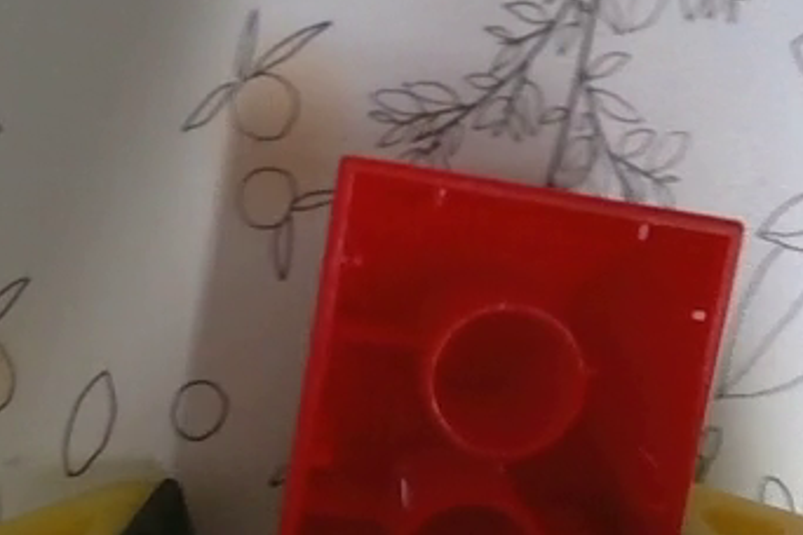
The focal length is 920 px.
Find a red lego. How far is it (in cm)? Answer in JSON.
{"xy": [494, 470], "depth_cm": 7.5}
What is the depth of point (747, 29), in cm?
9.3
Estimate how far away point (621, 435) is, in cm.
7.5
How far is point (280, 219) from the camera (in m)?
0.09
